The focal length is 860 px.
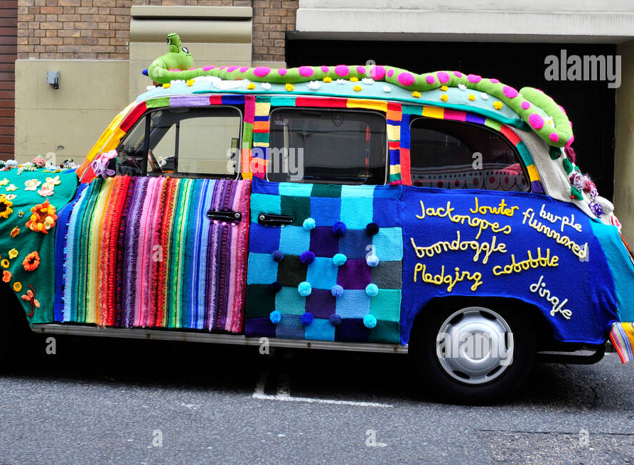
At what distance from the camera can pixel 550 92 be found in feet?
37.9

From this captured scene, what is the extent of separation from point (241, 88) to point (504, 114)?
162 cm

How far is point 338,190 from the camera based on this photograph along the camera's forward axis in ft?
17.1

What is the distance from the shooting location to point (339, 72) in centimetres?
536

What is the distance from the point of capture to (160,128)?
536cm

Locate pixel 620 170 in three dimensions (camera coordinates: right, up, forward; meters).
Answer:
(3.93, 0.81, 11.41)

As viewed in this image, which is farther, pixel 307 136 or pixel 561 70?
pixel 561 70

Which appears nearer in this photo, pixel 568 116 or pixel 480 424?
pixel 480 424

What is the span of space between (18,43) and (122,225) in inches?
248

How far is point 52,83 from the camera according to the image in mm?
10309

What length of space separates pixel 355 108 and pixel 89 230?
70.6 inches

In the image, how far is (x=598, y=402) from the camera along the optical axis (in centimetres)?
575

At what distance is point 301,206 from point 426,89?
1069 mm

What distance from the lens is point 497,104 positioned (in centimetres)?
532

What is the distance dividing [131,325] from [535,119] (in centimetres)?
273

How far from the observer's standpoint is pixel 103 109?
34.4 feet

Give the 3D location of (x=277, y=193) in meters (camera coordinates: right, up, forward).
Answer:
(-0.24, 0.23, 5.19)

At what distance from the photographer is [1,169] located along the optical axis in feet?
19.1

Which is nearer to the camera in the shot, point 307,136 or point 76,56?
point 307,136

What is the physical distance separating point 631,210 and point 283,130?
7.10 metres

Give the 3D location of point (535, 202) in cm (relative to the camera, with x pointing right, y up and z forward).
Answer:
(130, 18, 522)
